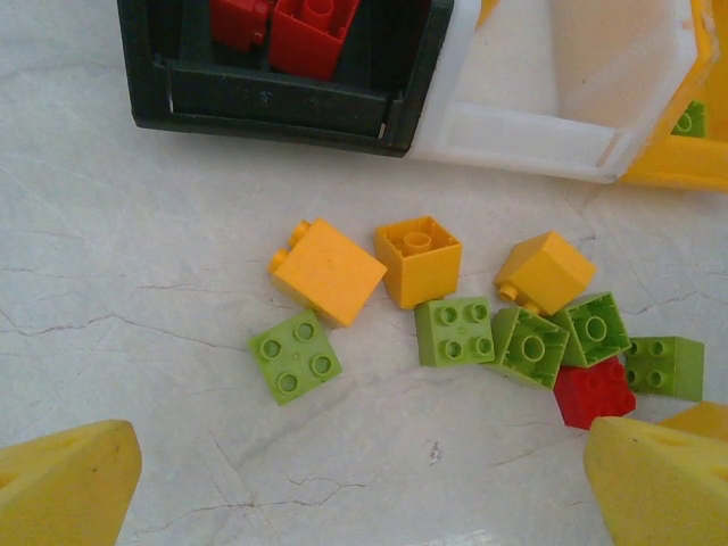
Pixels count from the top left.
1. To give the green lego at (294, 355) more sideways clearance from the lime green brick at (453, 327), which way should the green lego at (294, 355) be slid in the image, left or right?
Left.
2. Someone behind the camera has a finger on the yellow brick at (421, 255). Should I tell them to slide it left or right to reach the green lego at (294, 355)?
Left.
